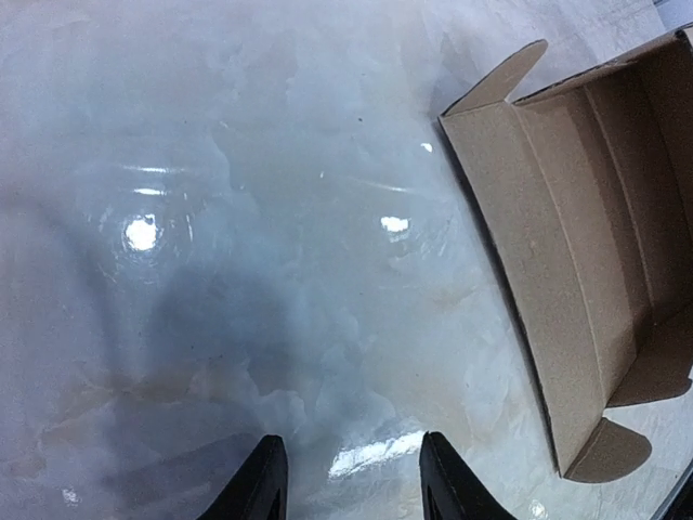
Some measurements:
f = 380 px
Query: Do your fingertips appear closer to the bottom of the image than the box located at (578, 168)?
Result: Yes.
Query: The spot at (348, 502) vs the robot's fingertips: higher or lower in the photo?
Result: The spot at (348, 502) is lower in the photo.
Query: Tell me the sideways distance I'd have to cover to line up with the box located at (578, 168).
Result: Probably 0.118 meters to the right.
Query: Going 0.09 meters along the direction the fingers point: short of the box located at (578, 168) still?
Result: yes
